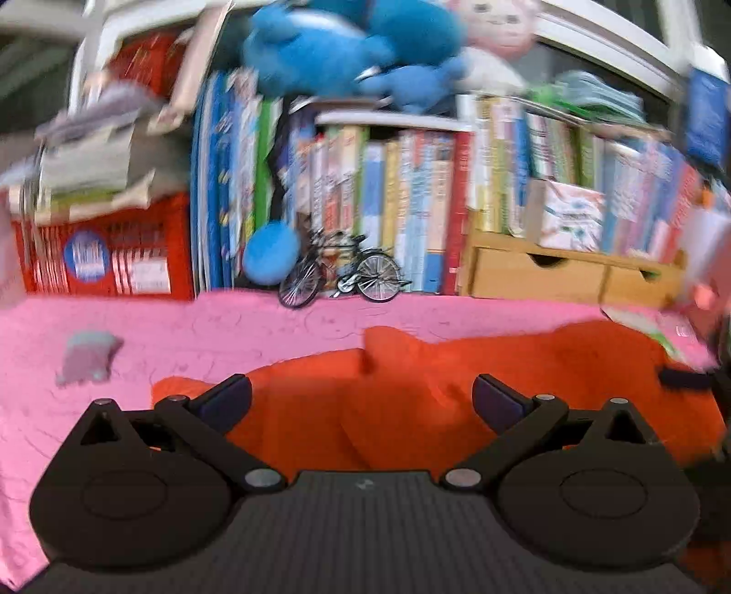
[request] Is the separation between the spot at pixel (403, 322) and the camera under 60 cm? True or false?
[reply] true
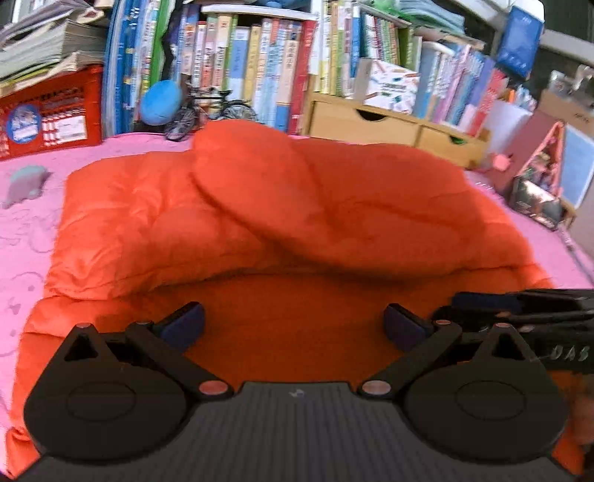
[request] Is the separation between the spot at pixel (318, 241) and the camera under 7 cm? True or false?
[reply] false
